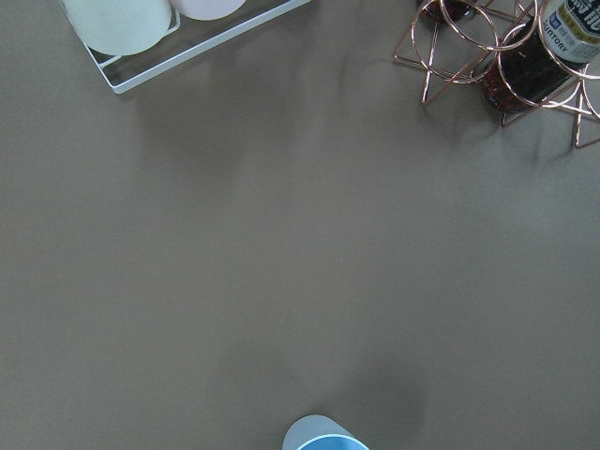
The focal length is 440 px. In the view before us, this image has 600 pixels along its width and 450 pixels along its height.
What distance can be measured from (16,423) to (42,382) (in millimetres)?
39

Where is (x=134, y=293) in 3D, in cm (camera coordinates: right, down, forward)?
(-14.9, 6.0, 39.2)

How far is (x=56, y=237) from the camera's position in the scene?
0.389 m

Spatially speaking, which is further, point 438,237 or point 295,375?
point 438,237

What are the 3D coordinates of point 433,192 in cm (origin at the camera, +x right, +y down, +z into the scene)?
(13.5, -3.5, 44.2)

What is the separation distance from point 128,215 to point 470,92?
367 millimetres

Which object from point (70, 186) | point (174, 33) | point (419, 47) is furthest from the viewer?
point (419, 47)

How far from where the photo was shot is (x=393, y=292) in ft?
1.390

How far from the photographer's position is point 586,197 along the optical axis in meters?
0.464

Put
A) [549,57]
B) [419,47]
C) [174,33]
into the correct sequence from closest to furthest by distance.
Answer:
[549,57], [174,33], [419,47]

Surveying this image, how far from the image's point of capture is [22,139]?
396mm

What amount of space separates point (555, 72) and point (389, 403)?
32.9 centimetres

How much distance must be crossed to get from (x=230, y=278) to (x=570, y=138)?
0.391 meters

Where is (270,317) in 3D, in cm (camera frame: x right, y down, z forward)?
(-2.8, 8.4, 40.5)

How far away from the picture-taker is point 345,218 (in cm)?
42.6

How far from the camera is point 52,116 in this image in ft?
1.317

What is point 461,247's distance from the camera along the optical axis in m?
0.438

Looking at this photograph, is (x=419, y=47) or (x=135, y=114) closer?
(x=135, y=114)

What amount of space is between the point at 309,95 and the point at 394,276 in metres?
0.198

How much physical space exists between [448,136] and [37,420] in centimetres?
46.4

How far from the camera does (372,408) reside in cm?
40.7

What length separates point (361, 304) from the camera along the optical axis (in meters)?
0.418

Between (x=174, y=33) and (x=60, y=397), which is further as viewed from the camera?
(x=174, y=33)
